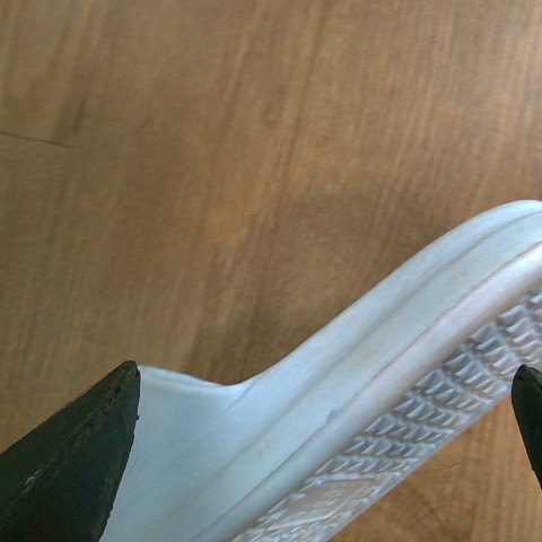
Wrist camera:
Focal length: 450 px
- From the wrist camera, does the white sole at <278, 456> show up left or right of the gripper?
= left
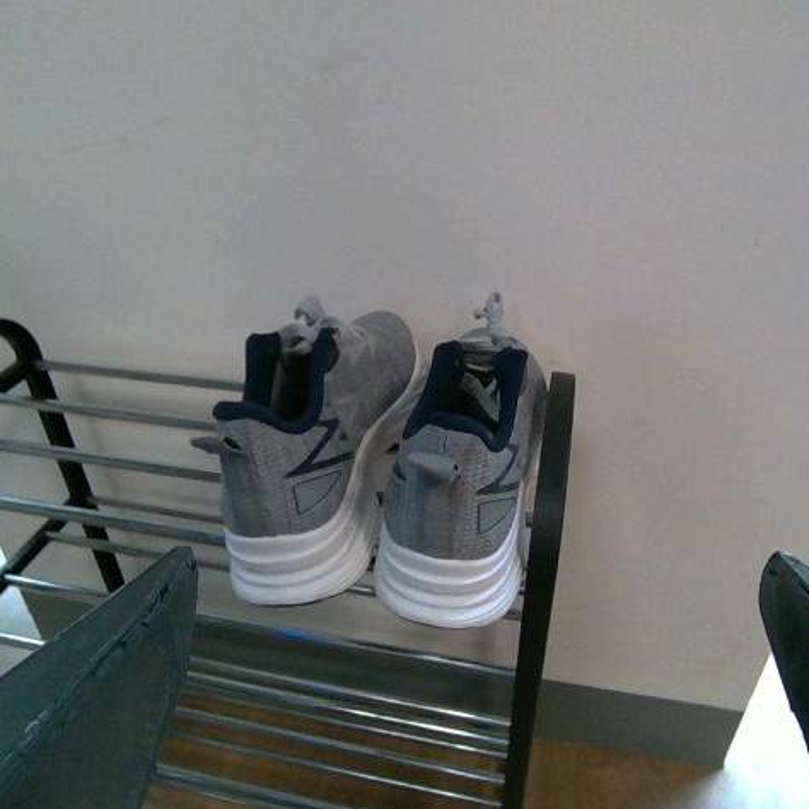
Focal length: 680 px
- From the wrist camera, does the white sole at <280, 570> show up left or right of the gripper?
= left
